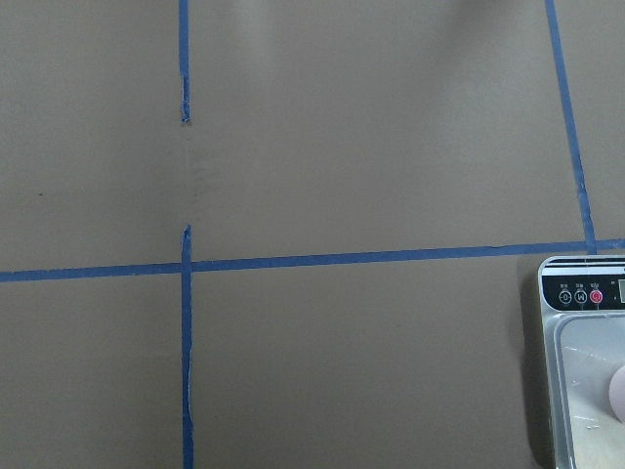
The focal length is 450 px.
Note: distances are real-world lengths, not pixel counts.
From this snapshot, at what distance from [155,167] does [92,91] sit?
0.355 ft

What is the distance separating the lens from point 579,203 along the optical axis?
457mm

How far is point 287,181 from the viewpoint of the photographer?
1.501 feet

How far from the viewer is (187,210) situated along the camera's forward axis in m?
0.45

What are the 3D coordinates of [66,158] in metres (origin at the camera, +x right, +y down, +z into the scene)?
(-0.249, -0.079, 0.458)

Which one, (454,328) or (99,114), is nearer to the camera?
(454,328)

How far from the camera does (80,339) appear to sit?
42.9cm

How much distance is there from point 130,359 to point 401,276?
0.885 feet

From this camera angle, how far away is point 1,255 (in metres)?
0.44

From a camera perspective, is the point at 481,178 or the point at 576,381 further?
the point at 481,178

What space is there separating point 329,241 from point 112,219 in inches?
8.47

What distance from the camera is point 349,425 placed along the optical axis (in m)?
0.42

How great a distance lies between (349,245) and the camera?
448 mm

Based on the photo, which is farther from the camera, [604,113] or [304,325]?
[604,113]

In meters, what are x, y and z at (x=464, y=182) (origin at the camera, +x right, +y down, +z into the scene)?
(0.153, -0.056, 0.460)

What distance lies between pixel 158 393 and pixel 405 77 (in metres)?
0.40

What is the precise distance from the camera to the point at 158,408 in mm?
420

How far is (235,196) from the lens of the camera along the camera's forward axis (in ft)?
1.49

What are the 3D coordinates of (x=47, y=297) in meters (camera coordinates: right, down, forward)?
(-0.255, 0.058, 0.435)

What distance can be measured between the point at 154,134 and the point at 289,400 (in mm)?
295

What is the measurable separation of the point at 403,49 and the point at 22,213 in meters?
0.42
